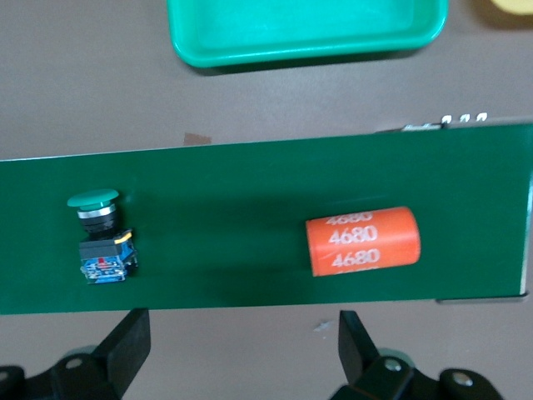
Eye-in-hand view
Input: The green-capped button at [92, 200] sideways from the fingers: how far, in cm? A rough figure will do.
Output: For the fingers to line up with the green-capped button at [92, 200], the hand should shift 14 cm left.
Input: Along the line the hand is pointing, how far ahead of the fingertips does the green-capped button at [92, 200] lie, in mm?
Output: For the fingertips to be even with the green-capped button at [92, 200], the arm must advance 114 mm.
